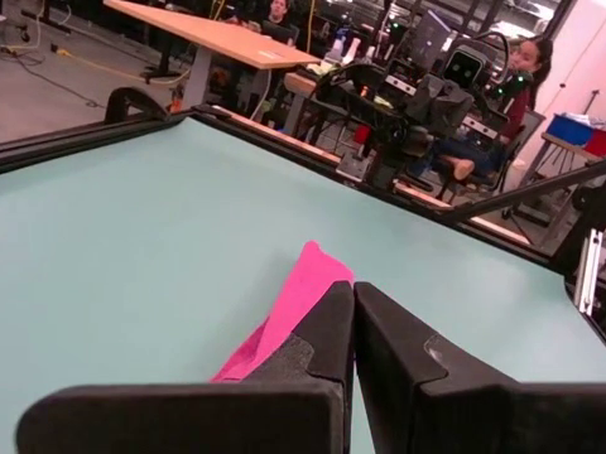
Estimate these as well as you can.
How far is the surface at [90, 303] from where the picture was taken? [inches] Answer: 11.7
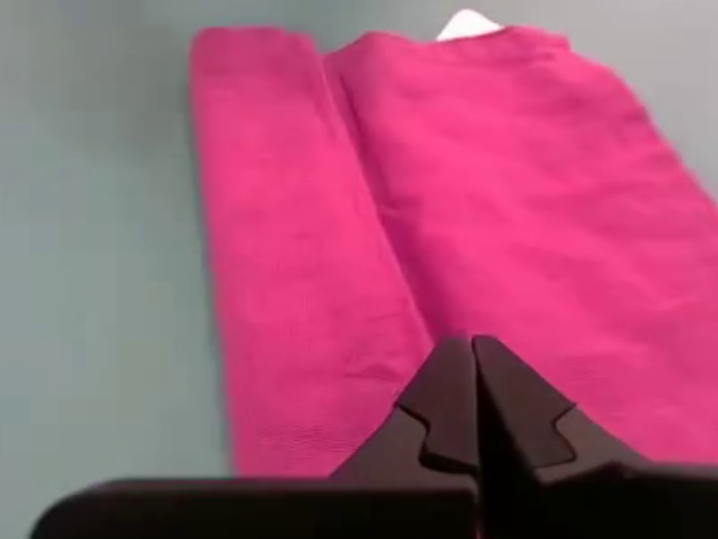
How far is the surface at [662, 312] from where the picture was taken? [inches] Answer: 6.9
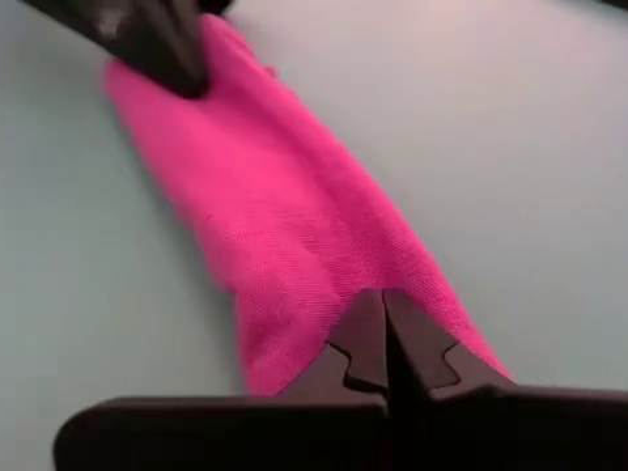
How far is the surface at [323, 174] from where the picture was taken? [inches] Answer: 5.8
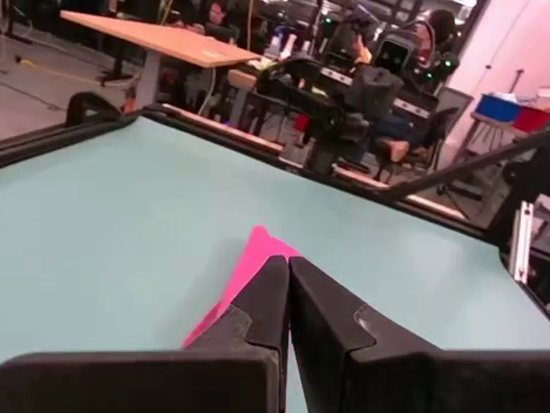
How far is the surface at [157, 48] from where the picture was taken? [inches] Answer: 68.0
